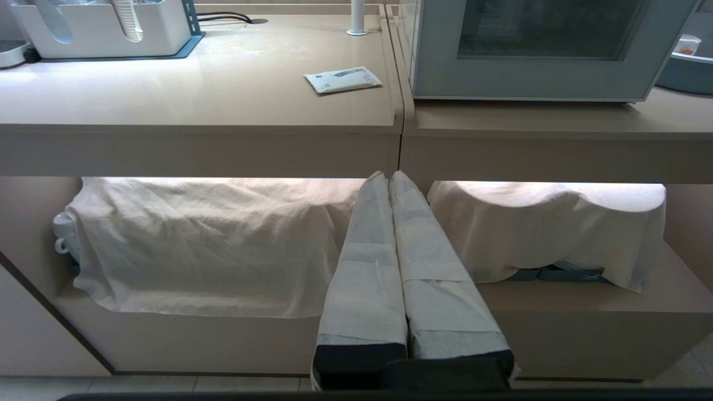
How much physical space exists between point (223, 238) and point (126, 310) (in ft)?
1.00

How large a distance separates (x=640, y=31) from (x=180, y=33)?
86.8 cm

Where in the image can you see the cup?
(689, 44)

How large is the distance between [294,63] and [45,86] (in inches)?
18.05

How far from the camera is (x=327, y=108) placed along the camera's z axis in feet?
1.93

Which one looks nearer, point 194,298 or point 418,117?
point 418,117

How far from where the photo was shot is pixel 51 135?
1.860ft

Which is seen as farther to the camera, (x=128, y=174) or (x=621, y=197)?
(x=621, y=197)

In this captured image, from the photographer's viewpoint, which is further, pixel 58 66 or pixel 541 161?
pixel 58 66

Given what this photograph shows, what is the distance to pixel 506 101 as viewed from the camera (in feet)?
2.00

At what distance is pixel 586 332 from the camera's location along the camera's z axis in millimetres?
940

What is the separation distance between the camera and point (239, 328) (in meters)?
0.94

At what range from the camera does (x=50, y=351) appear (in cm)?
102.4

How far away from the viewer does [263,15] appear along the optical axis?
105.1 cm

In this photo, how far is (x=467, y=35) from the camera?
528 millimetres

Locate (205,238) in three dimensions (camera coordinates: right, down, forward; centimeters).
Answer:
(-35.9, 7.7, 86.3)

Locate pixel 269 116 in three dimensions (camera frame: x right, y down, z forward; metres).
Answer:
(-0.137, -0.143, 0.573)

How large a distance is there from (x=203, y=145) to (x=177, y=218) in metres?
0.37
